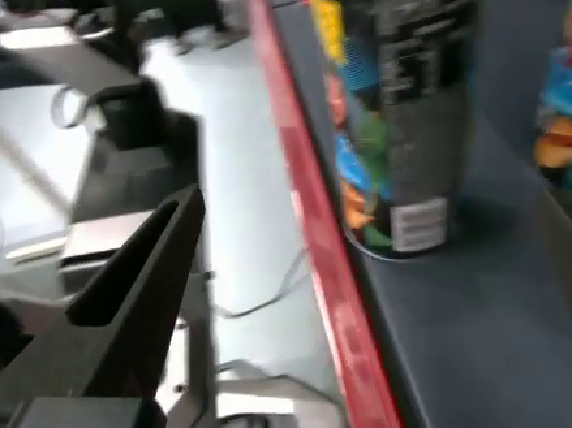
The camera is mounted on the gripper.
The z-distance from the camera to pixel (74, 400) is 0.07m.
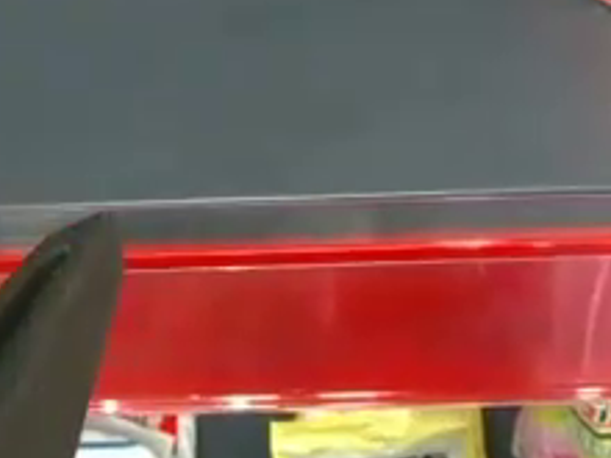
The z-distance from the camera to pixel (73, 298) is 0.11m.
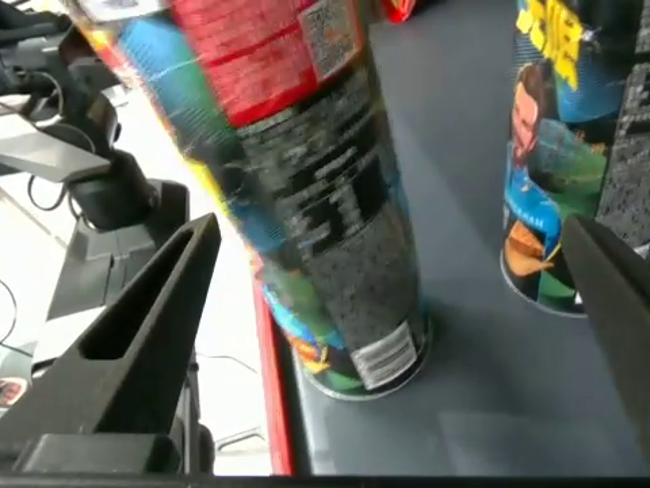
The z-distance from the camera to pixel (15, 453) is 0.07m.
